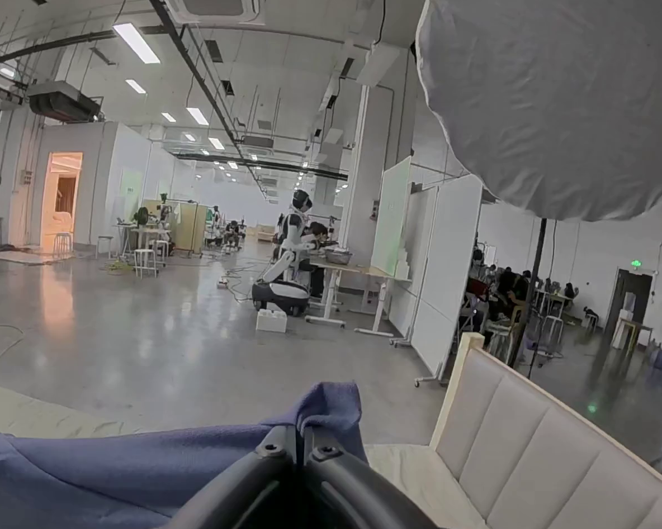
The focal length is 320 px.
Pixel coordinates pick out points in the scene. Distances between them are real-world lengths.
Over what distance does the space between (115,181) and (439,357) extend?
21.471 feet

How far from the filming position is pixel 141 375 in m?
1.840

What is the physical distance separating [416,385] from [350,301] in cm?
261.5

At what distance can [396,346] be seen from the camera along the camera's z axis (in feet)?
10.925

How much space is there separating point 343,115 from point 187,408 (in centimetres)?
629.9

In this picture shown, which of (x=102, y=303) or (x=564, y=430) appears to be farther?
(x=102, y=303)

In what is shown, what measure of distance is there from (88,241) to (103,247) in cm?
40.4

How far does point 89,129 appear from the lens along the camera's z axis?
5.020 meters

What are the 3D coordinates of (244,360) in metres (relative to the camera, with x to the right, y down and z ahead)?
(-0.700, 0.776, 2.439)

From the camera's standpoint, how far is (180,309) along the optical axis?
11.014 feet

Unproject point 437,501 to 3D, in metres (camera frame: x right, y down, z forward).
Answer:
(0.284, 0.583, 0.622)

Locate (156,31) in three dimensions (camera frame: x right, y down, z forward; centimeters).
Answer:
(-221.2, -320.9, 309.2)

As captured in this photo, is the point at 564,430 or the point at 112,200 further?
the point at 112,200

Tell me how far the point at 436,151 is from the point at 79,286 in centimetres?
660.2

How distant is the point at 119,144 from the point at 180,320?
480.2cm

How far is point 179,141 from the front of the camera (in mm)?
6505

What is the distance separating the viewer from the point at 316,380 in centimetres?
230.8

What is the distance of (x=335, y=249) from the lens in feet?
12.706

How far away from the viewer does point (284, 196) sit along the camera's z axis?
6606mm

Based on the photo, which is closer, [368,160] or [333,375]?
[333,375]

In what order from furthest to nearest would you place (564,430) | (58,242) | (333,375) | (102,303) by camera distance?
(58,242), (102,303), (333,375), (564,430)

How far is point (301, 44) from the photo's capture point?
5.019 metres

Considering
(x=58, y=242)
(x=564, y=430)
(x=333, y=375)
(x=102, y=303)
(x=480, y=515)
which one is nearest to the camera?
(x=564, y=430)
